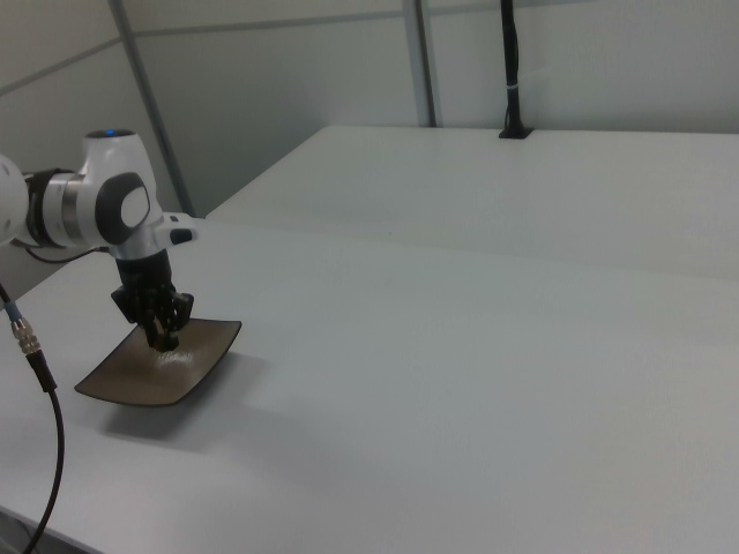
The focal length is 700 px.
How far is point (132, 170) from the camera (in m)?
0.960
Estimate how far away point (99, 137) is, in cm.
94.7
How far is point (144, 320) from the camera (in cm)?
112.0
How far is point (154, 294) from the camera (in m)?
1.086
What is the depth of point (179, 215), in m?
1.083
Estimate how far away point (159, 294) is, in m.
1.081
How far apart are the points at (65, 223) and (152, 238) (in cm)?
14.7
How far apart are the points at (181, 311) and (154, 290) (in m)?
0.053
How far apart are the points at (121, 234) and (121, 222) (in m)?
0.020
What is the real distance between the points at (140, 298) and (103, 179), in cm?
24.3
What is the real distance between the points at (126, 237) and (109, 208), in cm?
5.4
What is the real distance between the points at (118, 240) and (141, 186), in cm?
8.2
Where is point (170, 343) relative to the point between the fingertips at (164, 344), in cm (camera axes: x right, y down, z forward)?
1.6, -0.4, -2.3
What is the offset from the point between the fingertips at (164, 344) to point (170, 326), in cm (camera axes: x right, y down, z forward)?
2.1, -3.3, -4.0
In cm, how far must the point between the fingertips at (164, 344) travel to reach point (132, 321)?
6.4
